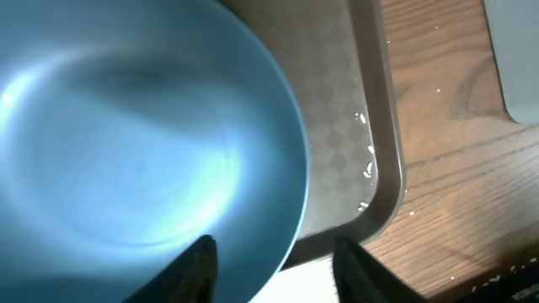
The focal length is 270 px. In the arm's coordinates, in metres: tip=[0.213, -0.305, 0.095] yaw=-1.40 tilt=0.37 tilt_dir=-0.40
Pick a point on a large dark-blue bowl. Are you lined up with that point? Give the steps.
Large dark-blue bowl: pixel (127, 126)
Going straight down, the gripper lands at: (241, 179)
Gap right in the picture ≈ -0.073 m
Gap up in the picture ≈ 0.037 m
Picture right, in the arm's axes = (cos(yaw), sin(yaw)) = (cos(-1.40), sin(-1.40)) = (0.170, -0.985)
Picture up, in the arm's axes = (-sin(yaw), cos(yaw)) = (0.985, 0.170)
Move = gap right · picture right + gap up · picture up = -0.073 · (0.170, -0.985) + 0.037 · (0.985, 0.170) = (0.024, 0.078) m
New position = tip + move = (0.213, -0.305) + (0.024, 0.078) = (0.237, -0.227) m
Distance to move = √(0.024² + 0.078²) = 0.082 m
Lined up (within 0.02 m)? 0.082 ≥ 0.02, so no
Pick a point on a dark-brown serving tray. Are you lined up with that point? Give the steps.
Dark-brown serving tray: pixel (337, 101)
Going straight down, the gripper lands at: (241, 179)
Gap right in the picture ≈ 0.068 m
Gap up in the picture ≈ 0.055 m
Picture right, in the arm's axes = (cos(yaw), sin(yaw)) = (cos(-1.40), sin(-1.40)) = (0.170, -0.985)
Picture up, in the arm's axes = (-sin(yaw), cos(yaw)) = (0.985, 0.170)
Move = gap right · picture right + gap up · picture up = 0.068 · (0.170, -0.985) + 0.055 · (0.985, 0.170) = (0.066, -0.058) m
New position = tip + move = (0.213, -0.305) + (0.066, -0.058) = (0.279, -0.363) m
Distance to move = √(0.066² + (-0.058)²) = 0.088 m
Lined up (within 0.02 m)? 0.088 ≥ 0.02, so no
